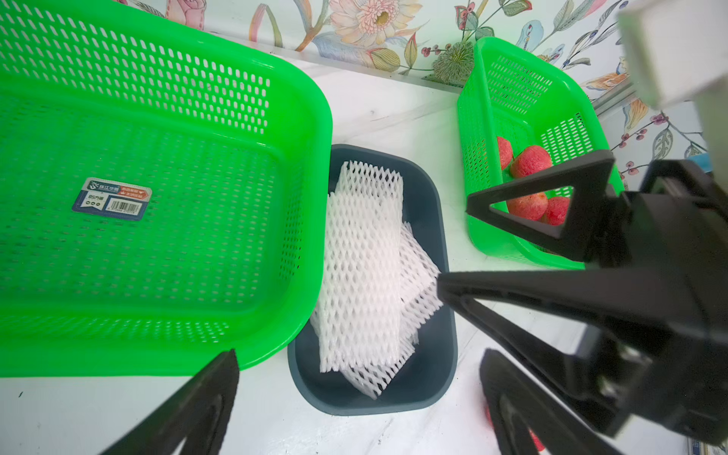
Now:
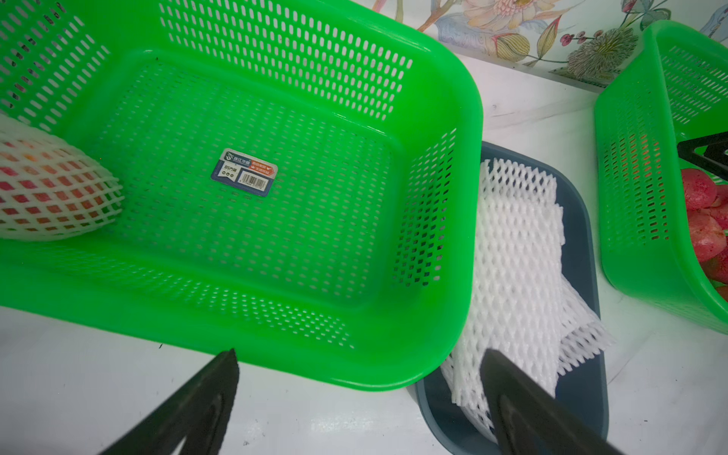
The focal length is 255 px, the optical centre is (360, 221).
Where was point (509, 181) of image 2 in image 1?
[361, 179]
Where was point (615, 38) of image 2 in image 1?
[461, 49]
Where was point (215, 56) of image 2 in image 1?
[66, 85]
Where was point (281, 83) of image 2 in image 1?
[150, 107]
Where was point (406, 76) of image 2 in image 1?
[269, 93]
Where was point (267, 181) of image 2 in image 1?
[141, 205]
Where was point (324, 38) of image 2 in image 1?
[180, 63]
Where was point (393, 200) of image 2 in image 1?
[280, 205]
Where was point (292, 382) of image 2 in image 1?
hidden
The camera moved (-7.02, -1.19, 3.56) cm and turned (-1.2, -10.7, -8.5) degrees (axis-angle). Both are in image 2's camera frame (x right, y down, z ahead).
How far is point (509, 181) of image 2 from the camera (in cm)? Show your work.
Same point in image 1: (361, 179)
Lens distortion: small
Corrected for the turn = (361, 179) rotated by (1.2, 10.7, 8.5) degrees = (416, 177)
Disparity in x = 416 - 509 = -93 px
Pixels from centre = 416 - 360 = 56 px
Depth = (focal length * move right - pixels from centre * move ahead) / disparity = (255 * (-7.02) - 56 * 3.56) / (-93) = (-1790.1 - 199.36) / (-93) = -1989.46 / (-93) = 21.4 cm
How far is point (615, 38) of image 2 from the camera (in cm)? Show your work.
Same point in image 1: (461, 49)
Lens distortion: small, but non-square pixels can throw off triangulation
Estimated depth ~ 37.8 cm
